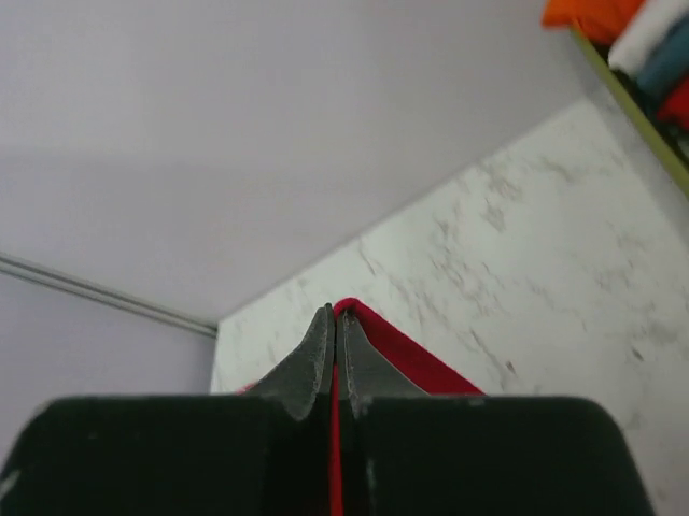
Prompt: Can you tell how far the surface at x=384, y=301 is from the camera?
Response: roughly 680 millimetres

Prompt: Camera-to-surface at x=115, y=314 range?
Response: roughly 932 millimetres

Prompt: I'd like the distance from the camera to the surface at x=315, y=238.
Response: roughly 797 millimetres

Prompt: What is the distance between the camera and the surface at x=238, y=94?
Response: roughly 537 millimetres

Prompt: If you measured from the camera, would the surface at x=306, y=241 or the surface at x=327, y=102 be closer?
Response: the surface at x=327, y=102

Prompt: Determine whether the surface at x=489, y=269 is positioned at a distance of less than 200 millimetres from the camera.
Response: no

